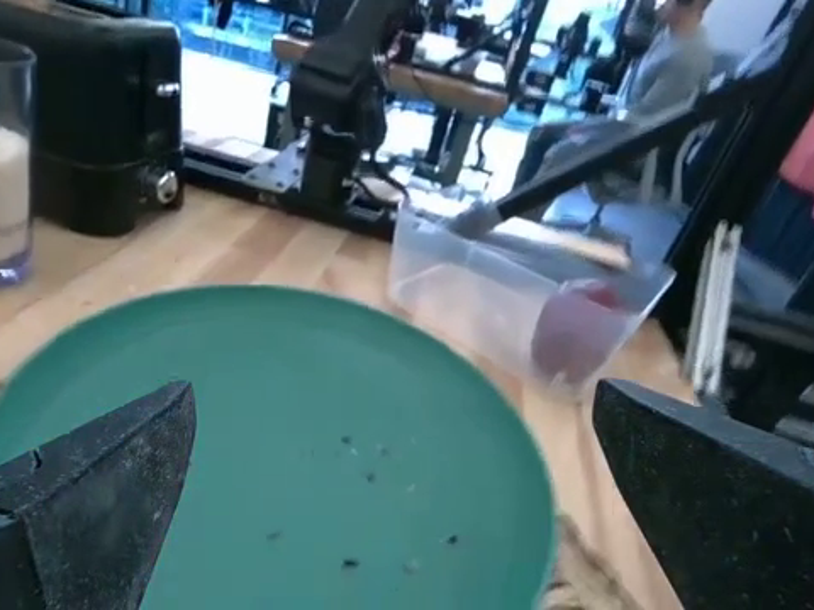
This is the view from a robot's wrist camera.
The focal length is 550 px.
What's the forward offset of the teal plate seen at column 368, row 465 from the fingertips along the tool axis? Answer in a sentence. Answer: Looking down the gripper's axis, the fingertips are behind the teal plate seen at column 368, row 465 by 14.7 cm.
